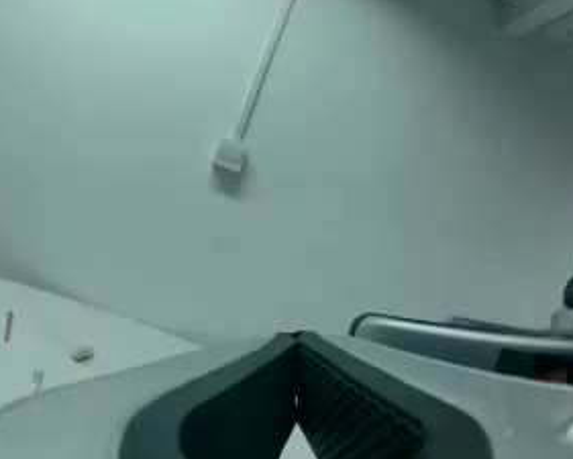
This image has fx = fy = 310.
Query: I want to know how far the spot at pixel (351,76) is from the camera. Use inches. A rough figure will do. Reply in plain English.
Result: I'd say 39 inches.
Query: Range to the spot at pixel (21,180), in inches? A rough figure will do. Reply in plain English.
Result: About 32 inches.
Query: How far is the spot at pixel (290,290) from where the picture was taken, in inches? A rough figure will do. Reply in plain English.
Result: Approximately 40 inches.
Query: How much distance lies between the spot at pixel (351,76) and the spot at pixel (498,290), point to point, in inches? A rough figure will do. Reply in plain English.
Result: Straight line: 45 inches.
